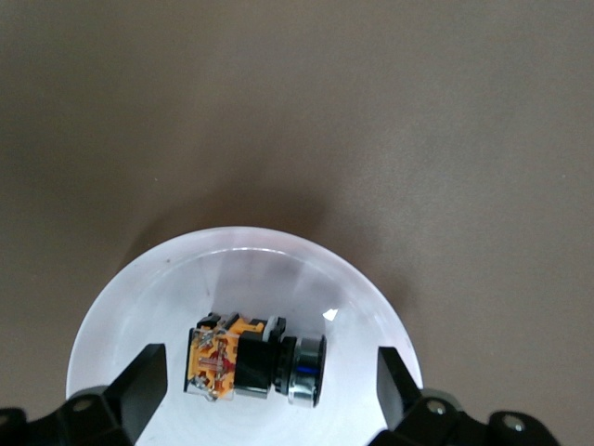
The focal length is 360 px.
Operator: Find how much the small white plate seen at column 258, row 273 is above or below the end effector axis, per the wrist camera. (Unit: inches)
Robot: up by 1.2 inches
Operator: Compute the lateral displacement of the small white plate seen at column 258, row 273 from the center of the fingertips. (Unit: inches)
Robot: left by 0.4 inches
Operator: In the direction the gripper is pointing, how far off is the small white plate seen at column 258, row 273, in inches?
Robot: 1.2 inches
